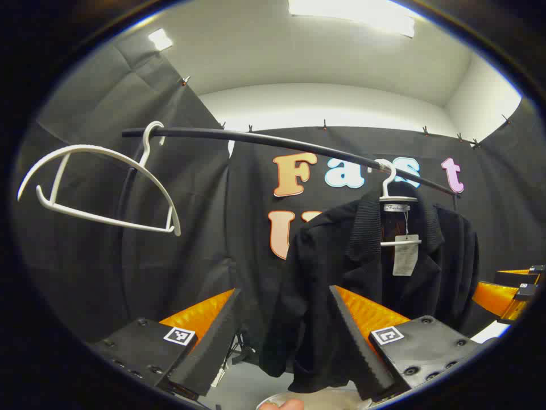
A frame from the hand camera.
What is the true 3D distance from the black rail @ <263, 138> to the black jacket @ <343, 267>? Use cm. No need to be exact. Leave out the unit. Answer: 30
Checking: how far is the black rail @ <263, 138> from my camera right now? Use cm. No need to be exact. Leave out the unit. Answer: 30
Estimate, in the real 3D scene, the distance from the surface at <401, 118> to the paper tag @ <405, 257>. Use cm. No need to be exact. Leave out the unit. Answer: 216
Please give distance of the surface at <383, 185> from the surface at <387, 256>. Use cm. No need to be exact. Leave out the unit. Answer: 16
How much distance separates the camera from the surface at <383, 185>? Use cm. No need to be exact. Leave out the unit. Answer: 31
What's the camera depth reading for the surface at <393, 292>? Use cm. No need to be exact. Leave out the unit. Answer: 25
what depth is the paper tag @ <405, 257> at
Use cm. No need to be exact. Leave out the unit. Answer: 25
